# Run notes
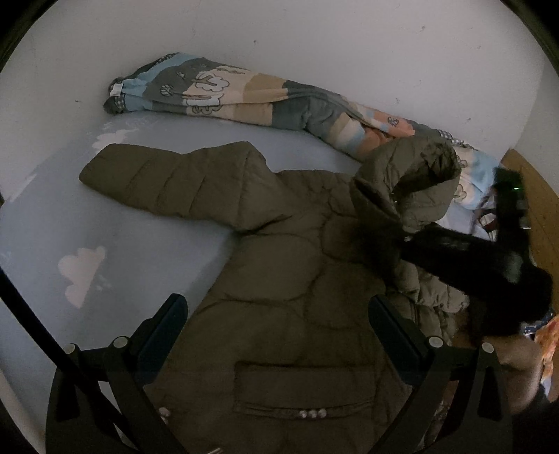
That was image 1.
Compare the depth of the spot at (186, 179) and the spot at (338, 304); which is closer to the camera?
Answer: the spot at (338, 304)
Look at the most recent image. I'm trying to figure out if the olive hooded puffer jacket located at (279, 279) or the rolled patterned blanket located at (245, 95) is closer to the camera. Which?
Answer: the olive hooded puffer jacket
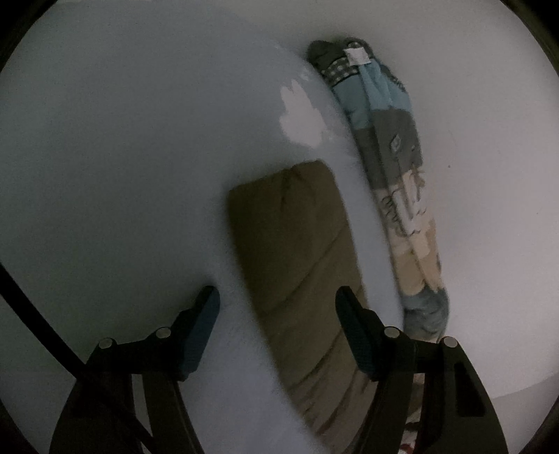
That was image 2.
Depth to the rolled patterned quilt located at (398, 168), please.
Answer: about 398 mm
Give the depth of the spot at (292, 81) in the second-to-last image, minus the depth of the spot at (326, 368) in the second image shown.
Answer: 473 mm
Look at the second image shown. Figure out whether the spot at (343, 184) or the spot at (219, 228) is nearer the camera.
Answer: the spot at (219, 228)
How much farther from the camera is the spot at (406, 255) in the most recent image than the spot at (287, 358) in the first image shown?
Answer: 271 mm
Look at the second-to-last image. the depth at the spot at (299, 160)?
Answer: about 500 mm
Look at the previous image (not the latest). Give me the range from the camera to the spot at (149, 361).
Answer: about 61 mm
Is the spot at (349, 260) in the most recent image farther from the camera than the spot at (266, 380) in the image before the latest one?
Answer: yes
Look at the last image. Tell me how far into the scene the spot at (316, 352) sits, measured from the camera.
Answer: about 173 mm
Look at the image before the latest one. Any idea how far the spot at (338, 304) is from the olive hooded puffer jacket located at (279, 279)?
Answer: about 72 mm
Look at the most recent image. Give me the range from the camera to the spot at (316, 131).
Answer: about 285 mm
